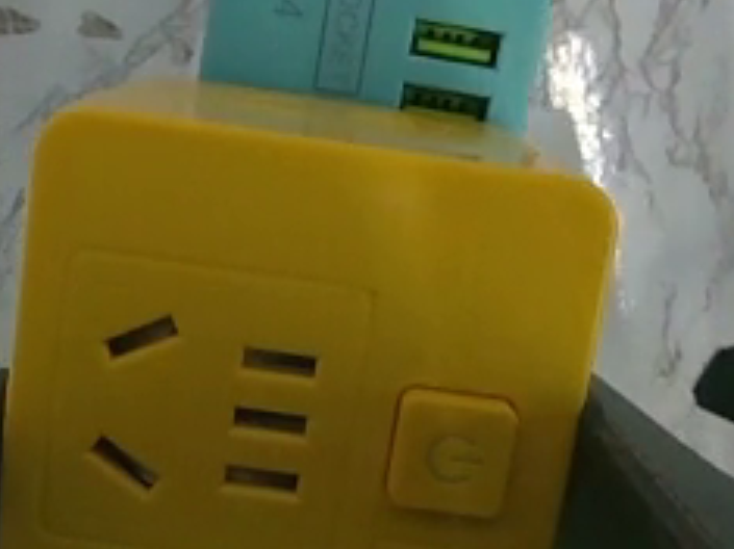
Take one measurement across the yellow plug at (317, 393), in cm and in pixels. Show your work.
True size ~ 5.7 cm
Edge pixels: (18, 354), (572, 427)
Size in pixels = sqrt((572 - 18)**2 + (427 - 354)**2) = 559 px
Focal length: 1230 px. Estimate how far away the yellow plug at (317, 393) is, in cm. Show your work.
Depth = focal length * true size / size in pixels = 1230 * 5.7 / 559 = 12.5 cm
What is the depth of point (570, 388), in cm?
12.4
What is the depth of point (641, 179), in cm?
31.6
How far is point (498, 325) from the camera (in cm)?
12.2
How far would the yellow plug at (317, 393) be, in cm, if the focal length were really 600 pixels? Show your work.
Depth = focal length * true size / size in pixels = 600 * 5.7 / 559 = 6.1 cm
